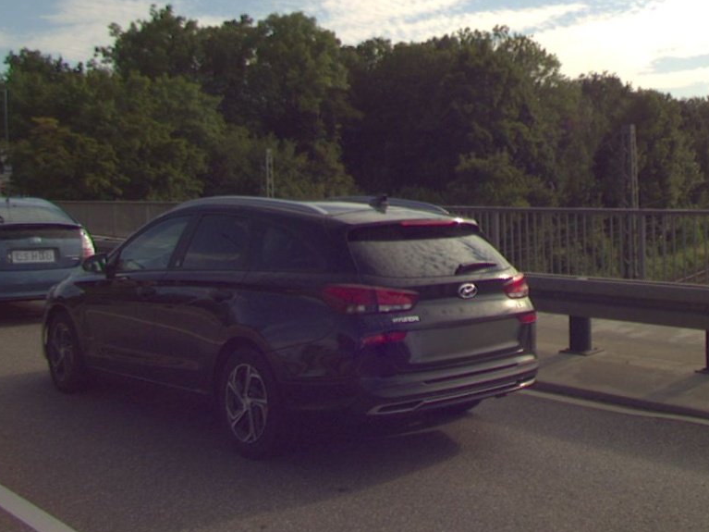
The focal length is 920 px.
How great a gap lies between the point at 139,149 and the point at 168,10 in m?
25.1

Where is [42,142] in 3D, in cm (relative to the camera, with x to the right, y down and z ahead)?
(-1935, -765, 6012)

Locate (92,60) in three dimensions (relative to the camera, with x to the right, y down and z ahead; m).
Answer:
(-22.44, -17.38, 81.87)

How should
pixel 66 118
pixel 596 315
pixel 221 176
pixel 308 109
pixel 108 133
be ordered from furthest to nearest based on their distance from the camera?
1. pixel 308 109
2. pixel 221 176
3. pixel 66 118
4. pixel 108 133
5. pixel 596 315

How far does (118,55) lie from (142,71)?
152 inches

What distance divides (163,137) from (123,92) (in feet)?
33.5

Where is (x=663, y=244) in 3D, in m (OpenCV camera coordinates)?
(3.47, -0.22, 10.07)

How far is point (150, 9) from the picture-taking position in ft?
264

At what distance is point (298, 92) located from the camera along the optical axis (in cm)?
7809

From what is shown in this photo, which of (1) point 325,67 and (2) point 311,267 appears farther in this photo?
(1) point 325,67

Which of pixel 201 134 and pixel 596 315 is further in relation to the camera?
pixel 201 134

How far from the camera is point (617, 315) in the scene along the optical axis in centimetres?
712

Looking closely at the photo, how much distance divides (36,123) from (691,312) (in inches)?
2311

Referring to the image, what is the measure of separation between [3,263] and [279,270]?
678 centimetres

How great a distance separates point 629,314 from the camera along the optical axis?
6948mm

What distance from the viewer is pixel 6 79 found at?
81751mm

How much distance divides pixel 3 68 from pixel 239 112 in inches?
819

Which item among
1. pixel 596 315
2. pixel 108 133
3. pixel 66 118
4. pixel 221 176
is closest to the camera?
pixel 596 315

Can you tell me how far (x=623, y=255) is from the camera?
1060 cm

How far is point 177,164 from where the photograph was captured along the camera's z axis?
60.7 meters

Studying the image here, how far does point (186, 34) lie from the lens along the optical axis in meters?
79.1

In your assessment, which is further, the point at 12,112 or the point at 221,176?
the point at 221,176

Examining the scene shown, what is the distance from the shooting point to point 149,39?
3101 inches
